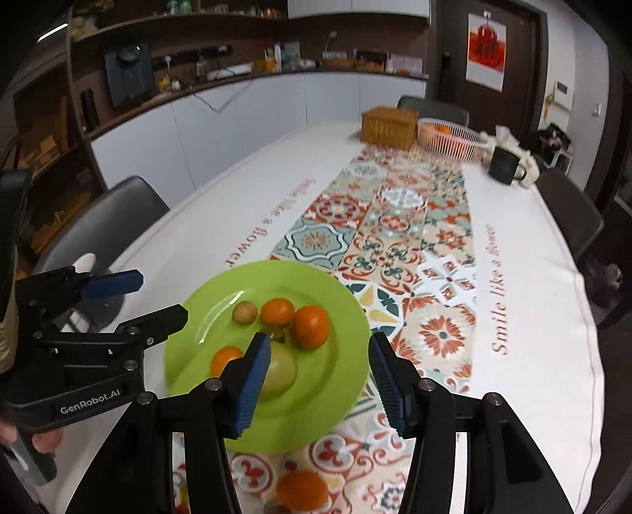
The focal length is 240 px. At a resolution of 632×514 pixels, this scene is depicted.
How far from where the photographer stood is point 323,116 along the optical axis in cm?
161.5

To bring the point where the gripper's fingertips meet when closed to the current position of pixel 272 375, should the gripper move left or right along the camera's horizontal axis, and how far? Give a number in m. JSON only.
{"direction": "left", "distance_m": 0.039}

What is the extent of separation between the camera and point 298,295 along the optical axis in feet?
0.915

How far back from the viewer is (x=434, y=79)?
128.6 cm

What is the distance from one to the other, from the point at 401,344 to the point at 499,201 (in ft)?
1.544

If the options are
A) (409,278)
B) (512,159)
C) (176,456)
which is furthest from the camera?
(512,159)

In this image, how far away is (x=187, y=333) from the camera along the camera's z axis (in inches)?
9.39

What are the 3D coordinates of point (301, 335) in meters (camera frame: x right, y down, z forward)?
(-0.017, 0.059, 0.224)

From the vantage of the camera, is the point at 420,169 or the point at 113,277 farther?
the point at 420,169

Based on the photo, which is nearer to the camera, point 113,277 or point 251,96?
point 113,277

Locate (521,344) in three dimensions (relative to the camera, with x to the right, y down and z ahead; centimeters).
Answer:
(25.8, 9.3, 22.2)

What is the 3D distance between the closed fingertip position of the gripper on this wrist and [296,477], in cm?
11.8

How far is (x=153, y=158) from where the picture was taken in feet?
2.441

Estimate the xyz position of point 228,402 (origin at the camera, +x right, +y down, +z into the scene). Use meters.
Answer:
(-0.032, 0.046, 0.073)

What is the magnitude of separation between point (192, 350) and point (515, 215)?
2.156 ft

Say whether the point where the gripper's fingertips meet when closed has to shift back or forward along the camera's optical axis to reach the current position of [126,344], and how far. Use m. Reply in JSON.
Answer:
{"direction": "back", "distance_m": 0.039}

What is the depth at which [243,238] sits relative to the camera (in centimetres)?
37.2

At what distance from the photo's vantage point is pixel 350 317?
24.8 centimetres

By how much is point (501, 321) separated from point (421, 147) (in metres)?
0.637

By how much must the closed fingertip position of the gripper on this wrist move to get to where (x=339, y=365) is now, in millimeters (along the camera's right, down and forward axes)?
(17, 51, 88)

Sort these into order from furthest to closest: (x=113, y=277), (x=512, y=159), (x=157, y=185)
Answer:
(x=157, y=185) → (x=512, y=159) → (x=113, y=277)

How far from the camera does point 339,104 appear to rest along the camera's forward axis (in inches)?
59.36

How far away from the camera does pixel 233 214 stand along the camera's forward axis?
0.419m

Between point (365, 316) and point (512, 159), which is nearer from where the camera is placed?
point (365, 316)

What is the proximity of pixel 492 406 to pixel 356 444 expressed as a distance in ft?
0.523

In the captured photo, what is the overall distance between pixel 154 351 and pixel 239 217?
26.9 cm

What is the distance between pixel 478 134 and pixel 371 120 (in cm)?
42.5
